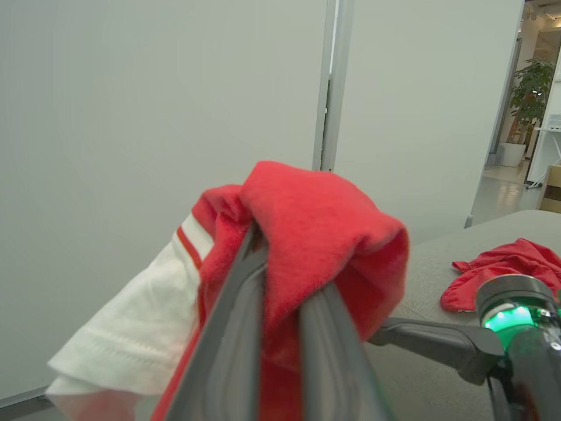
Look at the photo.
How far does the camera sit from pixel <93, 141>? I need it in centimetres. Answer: 47.5
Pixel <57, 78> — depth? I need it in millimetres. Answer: 417
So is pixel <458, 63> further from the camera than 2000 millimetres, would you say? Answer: No
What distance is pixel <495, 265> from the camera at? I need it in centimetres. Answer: 48.7
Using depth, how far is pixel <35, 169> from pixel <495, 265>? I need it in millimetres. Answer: 786
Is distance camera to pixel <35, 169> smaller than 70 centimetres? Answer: Yes
